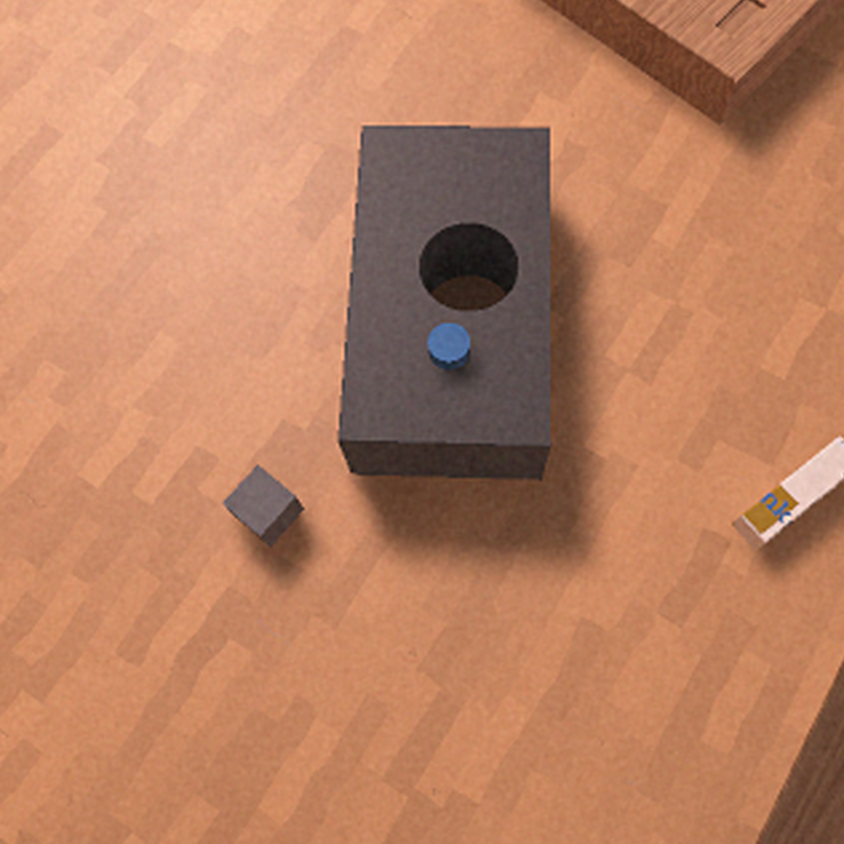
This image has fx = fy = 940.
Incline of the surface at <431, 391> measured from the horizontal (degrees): 0°
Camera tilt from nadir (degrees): 20°
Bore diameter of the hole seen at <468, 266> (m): 0.04 meters
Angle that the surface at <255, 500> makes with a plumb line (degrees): 90°
